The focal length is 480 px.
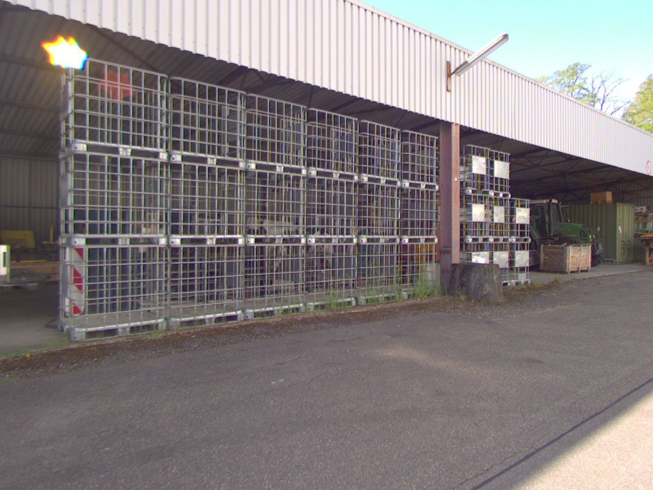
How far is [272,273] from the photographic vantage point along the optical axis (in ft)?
31.0

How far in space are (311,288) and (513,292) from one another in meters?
5.01

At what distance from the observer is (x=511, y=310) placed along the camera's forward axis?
8.84 metres

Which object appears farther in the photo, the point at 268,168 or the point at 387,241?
the point at 387,241

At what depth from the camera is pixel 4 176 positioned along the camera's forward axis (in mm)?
17449

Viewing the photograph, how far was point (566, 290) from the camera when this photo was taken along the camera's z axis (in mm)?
12038

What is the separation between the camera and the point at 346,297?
8801 mm

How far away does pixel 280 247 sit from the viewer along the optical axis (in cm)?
958

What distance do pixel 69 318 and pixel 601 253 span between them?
68.8 ft

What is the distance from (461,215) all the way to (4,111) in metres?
13.2

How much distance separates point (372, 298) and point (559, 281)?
299 inches

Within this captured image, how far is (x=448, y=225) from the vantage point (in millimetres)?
11242

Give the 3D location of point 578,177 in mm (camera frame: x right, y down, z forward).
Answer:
(16409, -4261, 30745)

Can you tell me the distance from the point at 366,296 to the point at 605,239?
62.0 ft

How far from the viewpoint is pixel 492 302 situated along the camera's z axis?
975 centimetres

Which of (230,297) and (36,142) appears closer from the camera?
(230,297)

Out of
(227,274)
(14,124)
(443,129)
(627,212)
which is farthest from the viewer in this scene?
(627,212)

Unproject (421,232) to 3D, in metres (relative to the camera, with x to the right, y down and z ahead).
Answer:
(2.53, -0.33, 12.64)

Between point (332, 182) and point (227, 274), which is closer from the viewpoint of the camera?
point (227, 274)

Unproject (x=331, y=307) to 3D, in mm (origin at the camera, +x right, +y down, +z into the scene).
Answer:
(85, 1070, 8524)

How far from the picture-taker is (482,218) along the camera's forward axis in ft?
38.2

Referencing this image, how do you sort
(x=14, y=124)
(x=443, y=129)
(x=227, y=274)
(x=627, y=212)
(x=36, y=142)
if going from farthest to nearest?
(x=627, y=212) → (x=36, y=142) → (x=14, y=124) → (x=443, y=129) → (x=227, y=274)

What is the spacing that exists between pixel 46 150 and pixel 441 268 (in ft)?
49.8
